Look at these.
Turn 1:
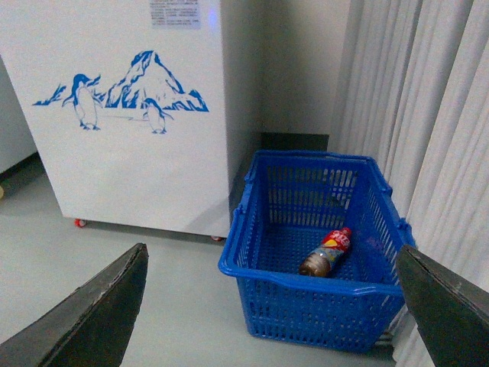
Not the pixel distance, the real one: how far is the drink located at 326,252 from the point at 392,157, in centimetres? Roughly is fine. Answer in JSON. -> {"estimate_cm": 27}
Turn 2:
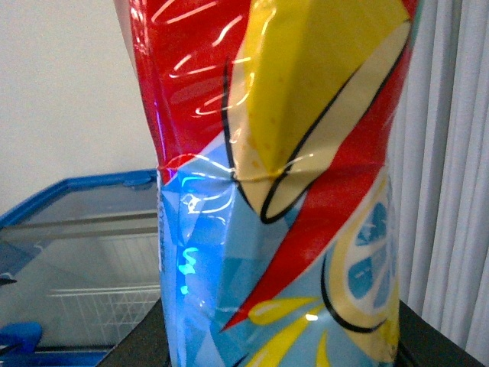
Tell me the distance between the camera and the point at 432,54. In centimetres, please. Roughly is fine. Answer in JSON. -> {"estimate_cm": 41}
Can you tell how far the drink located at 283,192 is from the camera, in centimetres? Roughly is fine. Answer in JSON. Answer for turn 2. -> {"estimate_cm": 6}
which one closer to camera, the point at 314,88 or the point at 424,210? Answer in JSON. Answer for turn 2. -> {"estimate": "point at 314,88"}
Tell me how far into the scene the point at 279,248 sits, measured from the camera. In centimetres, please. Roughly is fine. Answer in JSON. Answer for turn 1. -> {"estimate_cm": 83}
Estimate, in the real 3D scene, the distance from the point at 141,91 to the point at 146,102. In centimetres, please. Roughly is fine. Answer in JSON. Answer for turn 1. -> {"estimate_cm": 2}
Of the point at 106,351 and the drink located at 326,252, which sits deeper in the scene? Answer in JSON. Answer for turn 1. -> {"estimate": "drink located at 326,252"}
